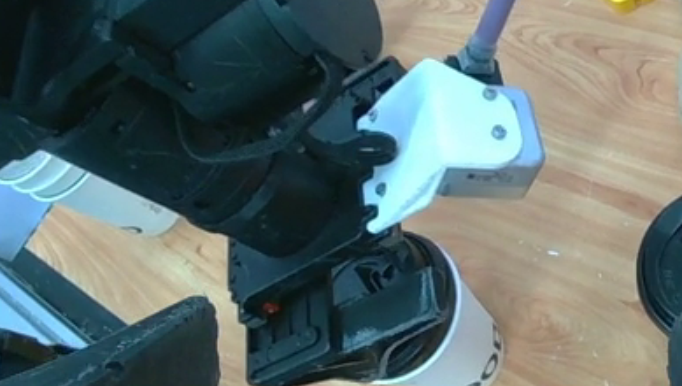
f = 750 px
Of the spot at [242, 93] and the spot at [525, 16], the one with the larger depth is the spot at [525, 16].
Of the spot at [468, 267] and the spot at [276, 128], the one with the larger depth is the spot at [468, 267].
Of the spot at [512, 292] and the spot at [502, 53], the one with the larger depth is the spot at [502, 53].
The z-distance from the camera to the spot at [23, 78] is nine inches.
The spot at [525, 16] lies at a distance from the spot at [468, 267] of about nine inches.
